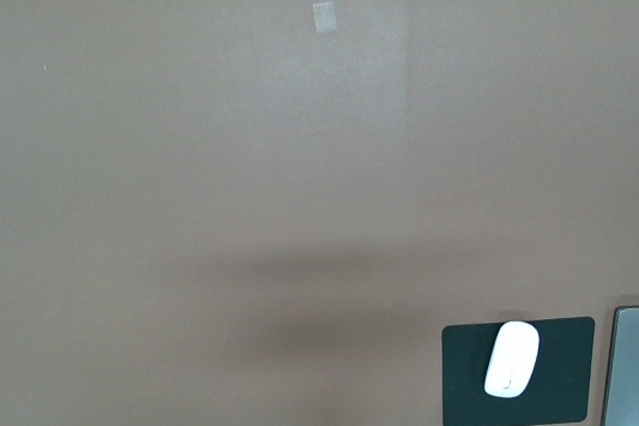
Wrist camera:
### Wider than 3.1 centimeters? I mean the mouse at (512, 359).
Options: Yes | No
Yes

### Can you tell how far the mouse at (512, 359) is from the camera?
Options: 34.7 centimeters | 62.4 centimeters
62.4 centimeters

